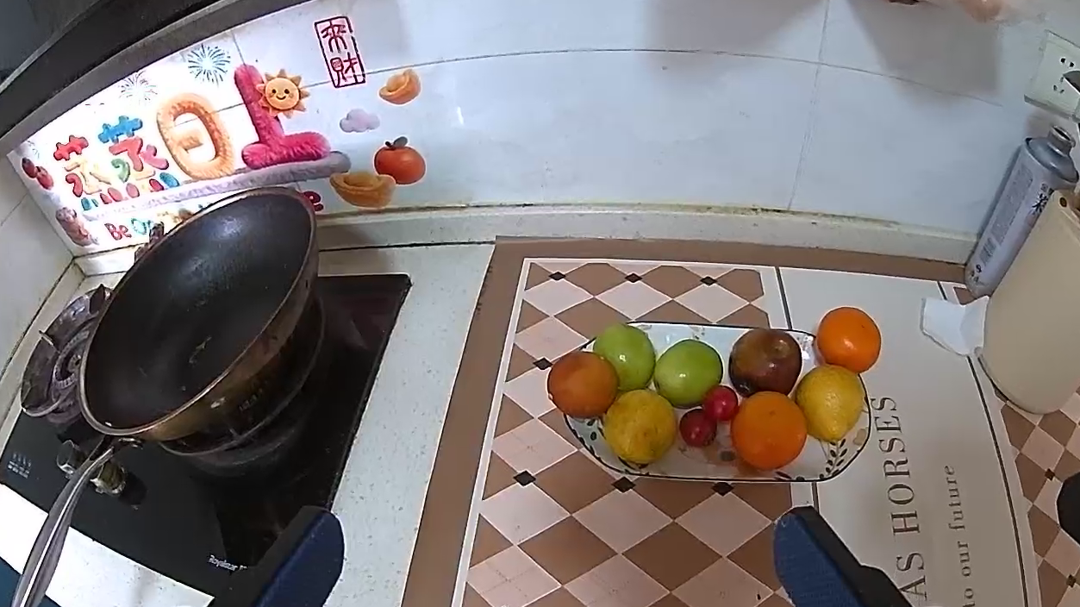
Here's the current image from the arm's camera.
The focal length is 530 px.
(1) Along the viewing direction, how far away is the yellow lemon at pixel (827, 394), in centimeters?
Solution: 38.7
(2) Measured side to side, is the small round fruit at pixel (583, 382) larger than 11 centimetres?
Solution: No.
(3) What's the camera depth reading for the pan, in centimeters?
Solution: 50.3
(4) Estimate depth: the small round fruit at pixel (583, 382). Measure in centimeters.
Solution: 40.7
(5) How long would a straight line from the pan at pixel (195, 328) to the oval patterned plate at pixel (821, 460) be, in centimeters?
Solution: 65.8
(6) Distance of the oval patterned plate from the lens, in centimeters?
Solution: 40.4
